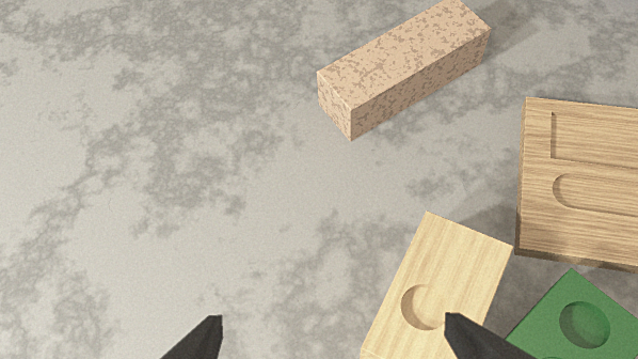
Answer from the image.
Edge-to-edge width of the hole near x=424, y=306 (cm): 2.4
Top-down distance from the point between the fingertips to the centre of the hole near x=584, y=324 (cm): 12.9
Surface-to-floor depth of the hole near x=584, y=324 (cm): 0.7
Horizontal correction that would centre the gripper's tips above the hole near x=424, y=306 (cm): 5.9
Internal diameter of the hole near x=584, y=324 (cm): 2.5
